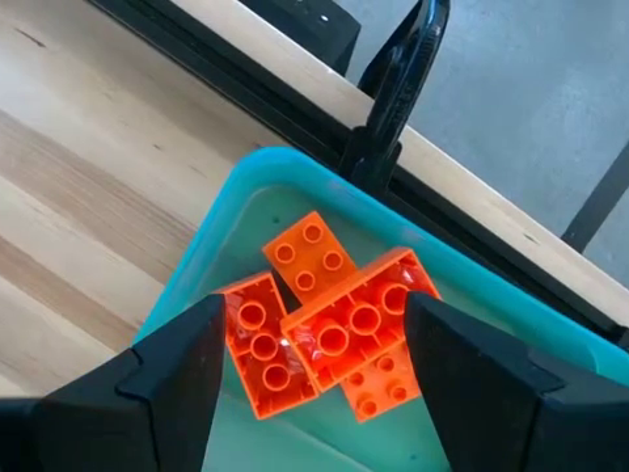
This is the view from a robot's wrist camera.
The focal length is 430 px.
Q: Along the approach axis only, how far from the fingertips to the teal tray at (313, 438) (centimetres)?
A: Around 8.2cm
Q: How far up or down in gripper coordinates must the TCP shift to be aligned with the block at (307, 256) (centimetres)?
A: Down by 2.4cm
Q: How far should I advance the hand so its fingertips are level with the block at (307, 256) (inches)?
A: Around 3.5in
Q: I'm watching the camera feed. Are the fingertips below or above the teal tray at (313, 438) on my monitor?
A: Above
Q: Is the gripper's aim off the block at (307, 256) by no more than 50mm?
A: Yep
